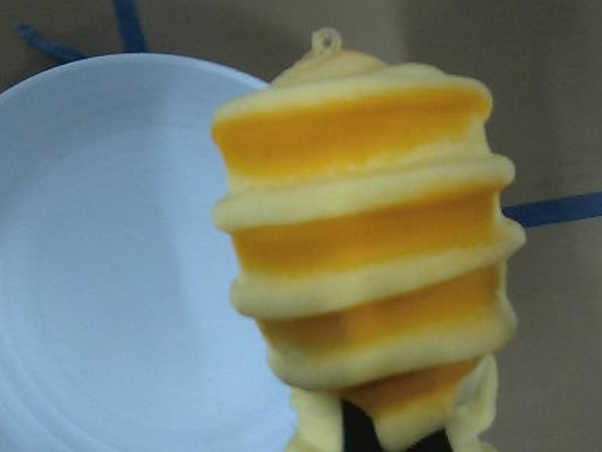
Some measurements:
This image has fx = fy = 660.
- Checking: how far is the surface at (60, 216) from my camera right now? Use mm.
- Roughly 273 mm
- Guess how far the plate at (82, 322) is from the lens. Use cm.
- Roughly 28.4 cm
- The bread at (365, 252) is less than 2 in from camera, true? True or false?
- False
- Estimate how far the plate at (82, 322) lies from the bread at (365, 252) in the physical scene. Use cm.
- Roughly 19.4 cm
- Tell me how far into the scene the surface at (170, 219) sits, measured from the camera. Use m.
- Roughly 0.269 m
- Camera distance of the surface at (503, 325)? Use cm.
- Roughly 13.1 cm
